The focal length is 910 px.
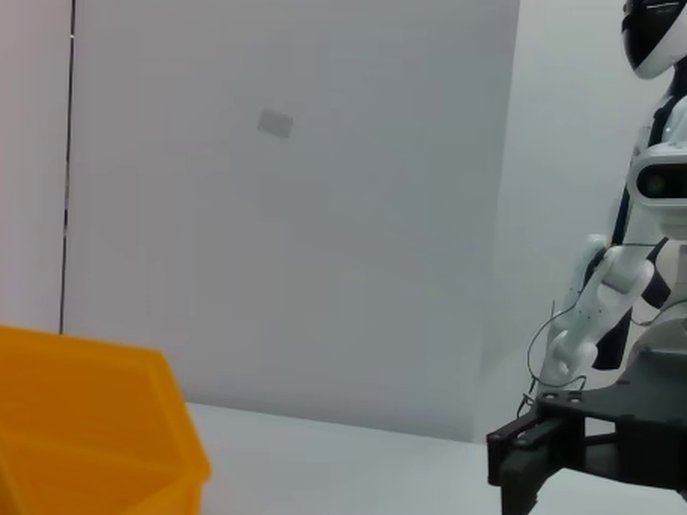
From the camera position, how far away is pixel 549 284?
230.8cm

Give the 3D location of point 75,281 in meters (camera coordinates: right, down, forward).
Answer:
(-0.255, 0.023, 0.868)

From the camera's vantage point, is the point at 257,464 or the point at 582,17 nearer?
the point at 257,464

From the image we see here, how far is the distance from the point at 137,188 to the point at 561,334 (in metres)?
1.281

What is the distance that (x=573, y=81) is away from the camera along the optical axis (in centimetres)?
225.2

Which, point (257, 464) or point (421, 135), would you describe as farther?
point (421, 135)

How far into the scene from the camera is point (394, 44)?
0.797 m

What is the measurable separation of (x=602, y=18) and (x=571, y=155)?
0.323m

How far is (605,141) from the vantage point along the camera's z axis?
225.2 cm

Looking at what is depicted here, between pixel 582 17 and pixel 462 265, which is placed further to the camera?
pixel 582 17

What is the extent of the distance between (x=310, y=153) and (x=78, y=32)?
0.790 ft

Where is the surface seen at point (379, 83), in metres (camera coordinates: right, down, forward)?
(0.031, -0.151, 0.802)

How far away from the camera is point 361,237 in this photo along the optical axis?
815 millimetres

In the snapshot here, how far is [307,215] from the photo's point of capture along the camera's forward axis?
823mm

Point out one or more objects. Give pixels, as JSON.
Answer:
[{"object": "yellow trash can", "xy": [14, 473]}]

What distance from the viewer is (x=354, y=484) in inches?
25.94

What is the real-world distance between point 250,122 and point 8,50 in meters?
0.208

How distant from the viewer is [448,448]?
76.7cm
